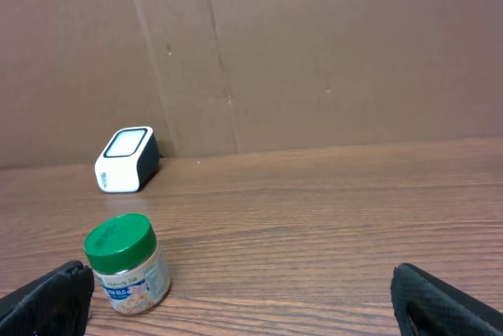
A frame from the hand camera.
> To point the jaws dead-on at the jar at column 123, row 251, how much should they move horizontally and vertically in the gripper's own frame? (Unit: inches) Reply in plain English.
Go 4.6 in left and 4.6 in down.
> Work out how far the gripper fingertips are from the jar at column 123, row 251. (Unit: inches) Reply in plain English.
I estimate 8.7 in.
